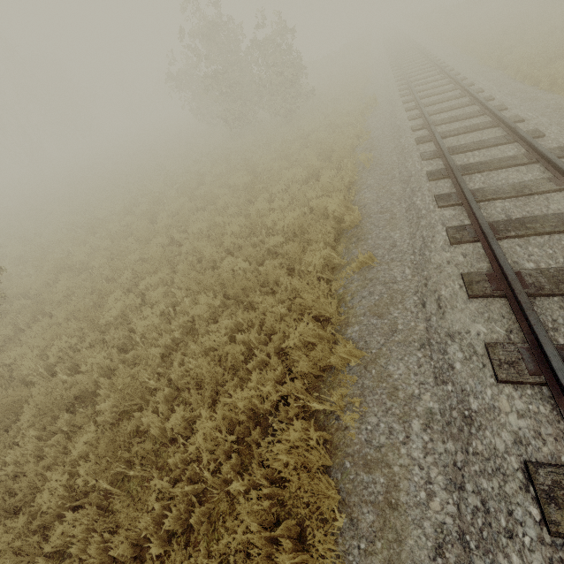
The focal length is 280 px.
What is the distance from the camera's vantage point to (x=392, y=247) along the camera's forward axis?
5.30 m

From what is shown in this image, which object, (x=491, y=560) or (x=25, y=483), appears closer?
(x=491, y=560)

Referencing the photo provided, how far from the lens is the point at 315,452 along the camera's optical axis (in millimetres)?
3092

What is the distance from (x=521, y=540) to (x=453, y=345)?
70.2 inches

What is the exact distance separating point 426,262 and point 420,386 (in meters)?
2.19

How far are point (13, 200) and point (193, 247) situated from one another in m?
33.4

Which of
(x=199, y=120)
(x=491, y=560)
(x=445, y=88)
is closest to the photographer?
(x=491, y=560)

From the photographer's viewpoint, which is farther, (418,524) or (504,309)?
(504,309)

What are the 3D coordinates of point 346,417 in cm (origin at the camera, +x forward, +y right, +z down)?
(329, 75, 158)

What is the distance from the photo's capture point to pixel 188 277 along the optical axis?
6504 millimetres

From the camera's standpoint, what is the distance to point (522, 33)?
15.1 m

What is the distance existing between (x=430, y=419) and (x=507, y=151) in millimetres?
6539

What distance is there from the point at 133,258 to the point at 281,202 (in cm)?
498

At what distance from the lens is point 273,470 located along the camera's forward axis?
3.37m

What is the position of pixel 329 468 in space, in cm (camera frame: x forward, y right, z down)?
(316, 53, 209)

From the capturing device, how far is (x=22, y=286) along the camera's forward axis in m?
9.34

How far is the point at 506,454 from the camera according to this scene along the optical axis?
2510 millimetres

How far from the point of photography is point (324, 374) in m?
4.14

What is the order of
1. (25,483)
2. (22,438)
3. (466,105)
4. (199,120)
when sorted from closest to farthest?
(25,483) → (22,438) → (466,105) → (199,120)

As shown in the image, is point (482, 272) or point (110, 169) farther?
point (110, 169)

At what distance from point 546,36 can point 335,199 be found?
1652 cm

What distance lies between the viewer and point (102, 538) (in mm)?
3418
